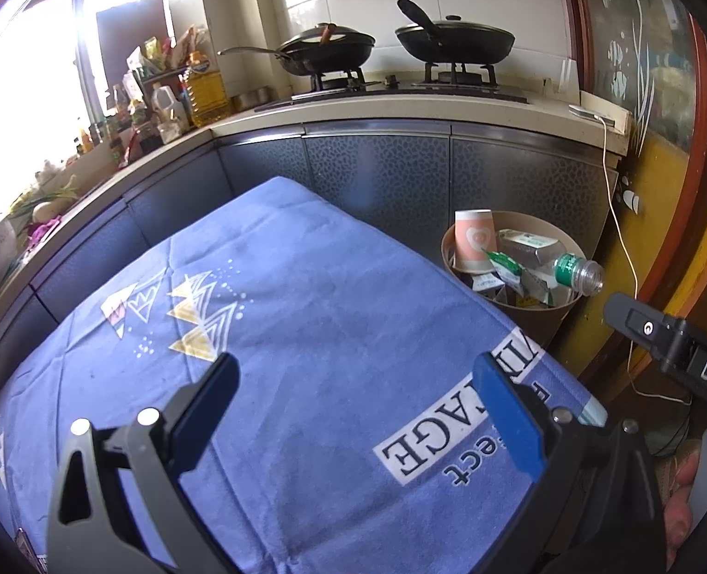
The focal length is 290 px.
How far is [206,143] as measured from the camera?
2.539ft

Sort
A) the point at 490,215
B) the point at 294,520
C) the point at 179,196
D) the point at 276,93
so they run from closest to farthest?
the point at 294,520 → the point at 490,215 → the point at 179,196 → the point at 276,93

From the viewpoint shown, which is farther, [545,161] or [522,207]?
[522,207]

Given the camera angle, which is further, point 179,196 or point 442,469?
point 179,196

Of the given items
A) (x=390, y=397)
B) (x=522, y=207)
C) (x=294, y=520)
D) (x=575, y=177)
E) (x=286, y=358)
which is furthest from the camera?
(x=522, y=207)

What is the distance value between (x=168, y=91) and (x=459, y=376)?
4.383ft

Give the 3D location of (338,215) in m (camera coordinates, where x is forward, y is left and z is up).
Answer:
(0.364, 0.020, 0.093)

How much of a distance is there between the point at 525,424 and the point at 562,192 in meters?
0.57

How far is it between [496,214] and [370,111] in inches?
13.49

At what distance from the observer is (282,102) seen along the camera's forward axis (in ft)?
2.43

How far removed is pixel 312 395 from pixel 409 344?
0.09 meters

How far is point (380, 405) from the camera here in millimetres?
201

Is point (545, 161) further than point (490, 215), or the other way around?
point (545, 161)

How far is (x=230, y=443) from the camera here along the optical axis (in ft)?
0.61

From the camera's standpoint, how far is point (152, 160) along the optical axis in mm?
627

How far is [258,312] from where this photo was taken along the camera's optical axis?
0.27 m

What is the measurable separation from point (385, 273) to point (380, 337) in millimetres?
68

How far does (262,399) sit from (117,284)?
36.3 cm

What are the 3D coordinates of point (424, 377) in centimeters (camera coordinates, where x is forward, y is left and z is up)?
(21.0, -5.5, -7.1)

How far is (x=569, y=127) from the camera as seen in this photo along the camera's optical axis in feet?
1.10

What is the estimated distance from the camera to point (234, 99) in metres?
0.96

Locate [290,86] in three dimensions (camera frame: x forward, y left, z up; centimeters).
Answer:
(106.8, 29.7, 93.5)

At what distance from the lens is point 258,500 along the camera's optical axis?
0.507 ft
